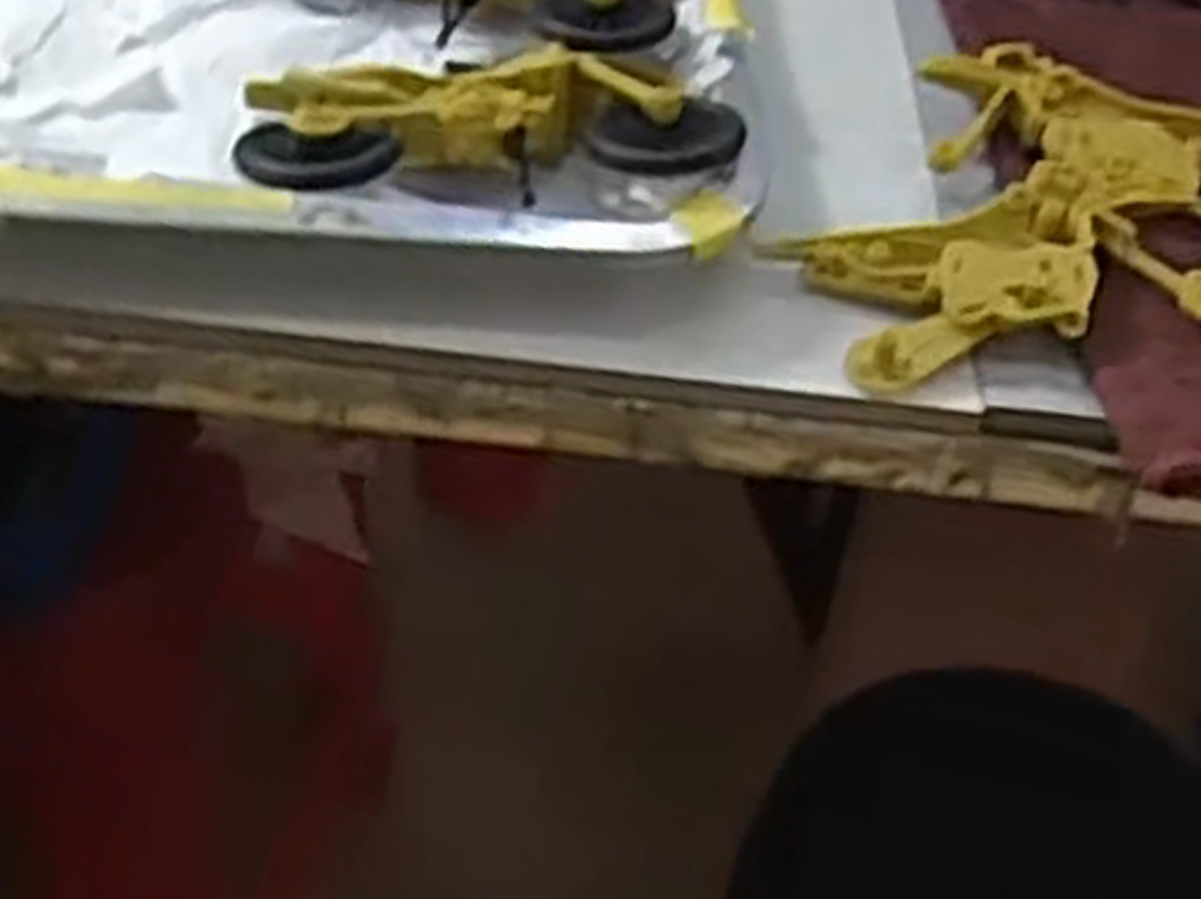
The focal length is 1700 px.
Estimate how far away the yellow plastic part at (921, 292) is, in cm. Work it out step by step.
Opposite edges: (817, 290), (1092, 222)
Physical size ≈ 6.8 cm
Size in pixels = √((1092 - 817)² + (290 - 222)²) = 283 px
Depth = focal length × physical size / size in pixels = 1700 × 6.8 / 283 = 40.8 cm
